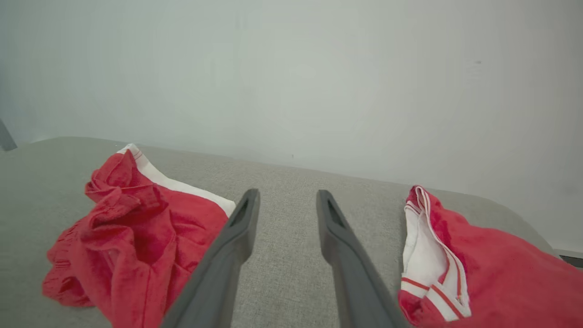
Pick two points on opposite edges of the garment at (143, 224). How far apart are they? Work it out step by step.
Actual size ≈ 13.9 cm
Edge pixels: (97, 306), (170, 179)
Size in the image = √((170 − 97)² + (306 − 179)²) = 146 px
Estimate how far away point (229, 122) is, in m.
0.673
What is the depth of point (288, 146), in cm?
66.7
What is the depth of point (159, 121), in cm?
73.7
